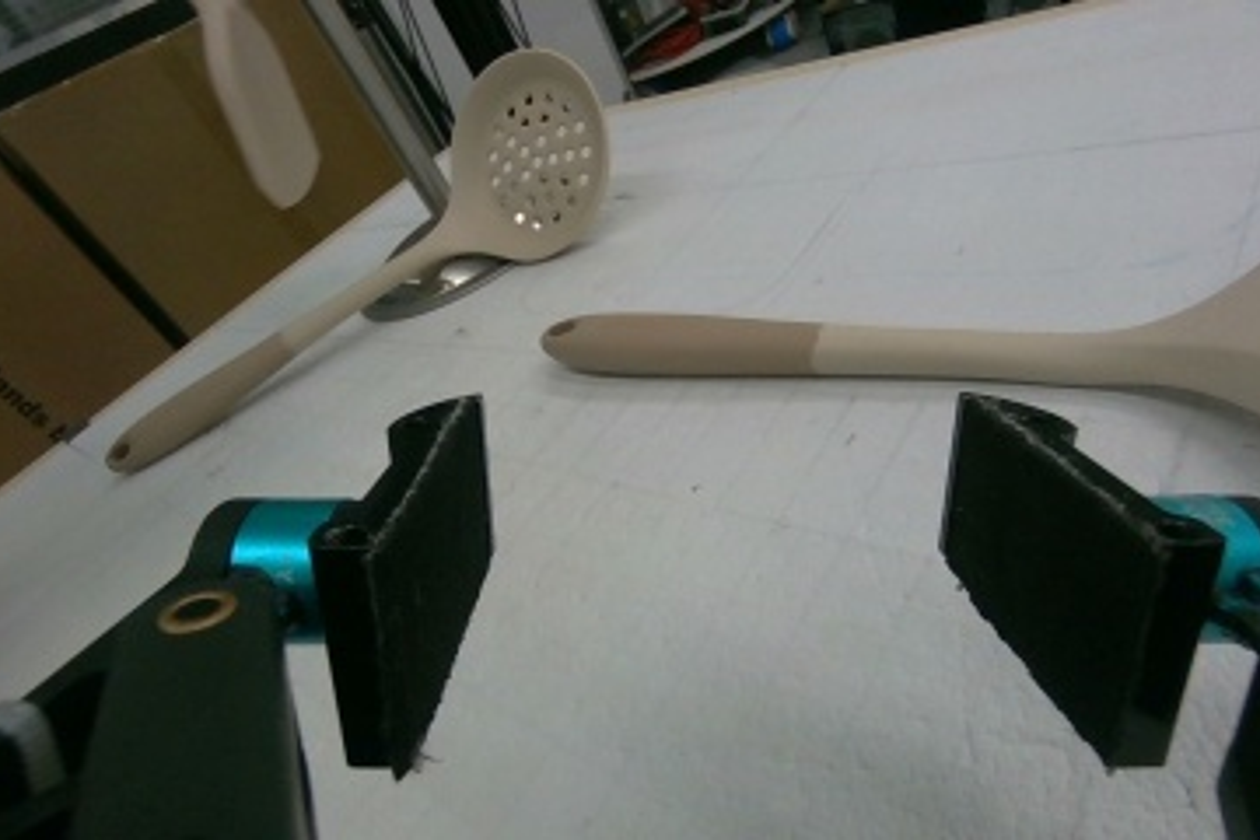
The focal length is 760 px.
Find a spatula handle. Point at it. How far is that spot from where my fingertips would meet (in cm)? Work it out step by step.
Where the fingertips would meet: at (701, 462), depth ≈ 11.2 cm
Spatula handle: at (631, 344), depth ≈ 25.6 cm
Forward = object depth − fingertip depth = 25.6 − 11.2 = 14.4 cm
Right of the fingertips ≈ -1.2 cm
Down from the fingertips ≈ -3.1 cm
Straight-line distance = √(forward² + right² + down²) = √(14.4² + (-1.2)² + (-3.1)²) = 14.8 cm
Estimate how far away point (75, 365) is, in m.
1.653
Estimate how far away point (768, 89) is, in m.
0.442
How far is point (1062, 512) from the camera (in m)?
0.077
